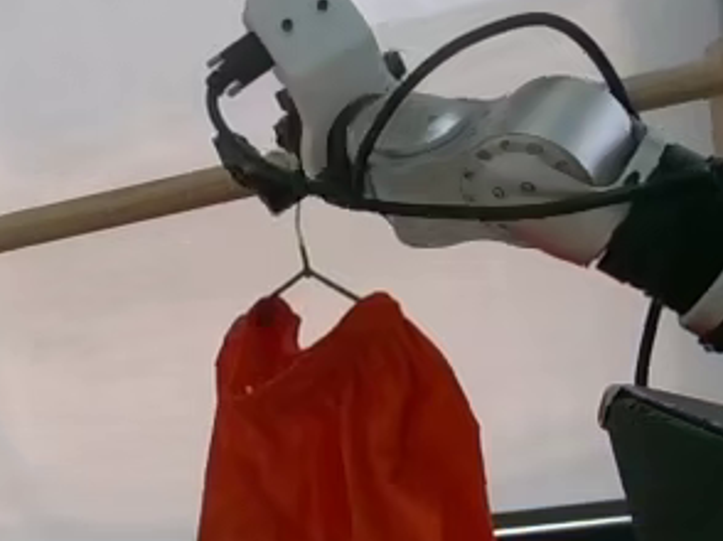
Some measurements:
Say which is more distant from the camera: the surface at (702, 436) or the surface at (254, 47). surface at (254, 47)
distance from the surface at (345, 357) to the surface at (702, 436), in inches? 20.9
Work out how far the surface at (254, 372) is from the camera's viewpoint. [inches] 27.1
